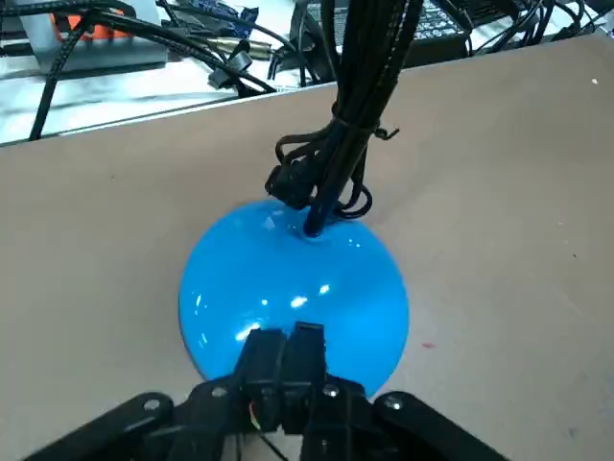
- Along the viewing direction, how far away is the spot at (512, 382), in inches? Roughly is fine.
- Maybe 9 inches.
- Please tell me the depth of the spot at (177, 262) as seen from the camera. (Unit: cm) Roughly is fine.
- Somewhere near 23 centimeters.
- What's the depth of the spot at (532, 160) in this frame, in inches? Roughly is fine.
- Somewhere near 14 inches.
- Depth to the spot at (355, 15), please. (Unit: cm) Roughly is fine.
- 13 centimeters from the camera.
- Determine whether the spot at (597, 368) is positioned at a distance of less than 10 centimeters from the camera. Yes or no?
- no
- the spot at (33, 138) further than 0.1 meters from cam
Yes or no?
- yes
